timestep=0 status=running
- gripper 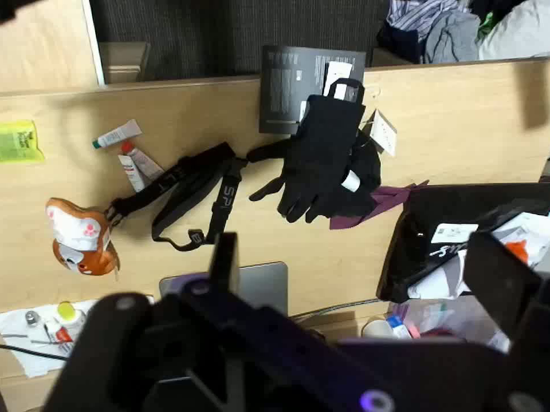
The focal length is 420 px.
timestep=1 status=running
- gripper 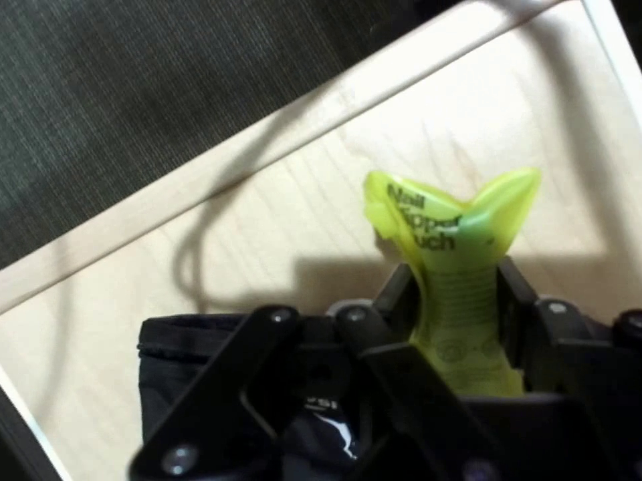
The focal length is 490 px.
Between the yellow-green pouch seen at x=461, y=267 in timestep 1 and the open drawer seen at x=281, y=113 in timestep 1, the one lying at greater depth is the open drawer.
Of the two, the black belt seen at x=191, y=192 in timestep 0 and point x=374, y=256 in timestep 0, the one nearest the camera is the black belt seen at x=191, y=192 in timestep 0.
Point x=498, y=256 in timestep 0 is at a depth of 0.14m.
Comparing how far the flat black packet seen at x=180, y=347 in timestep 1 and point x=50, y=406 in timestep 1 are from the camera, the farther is point x=50, y=406 in timestep 1.
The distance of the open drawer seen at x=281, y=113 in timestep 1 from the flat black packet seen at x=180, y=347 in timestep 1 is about 0.11m.
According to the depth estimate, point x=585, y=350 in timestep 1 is 0.10m from the camera.
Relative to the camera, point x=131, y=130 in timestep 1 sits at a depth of 1.02m.
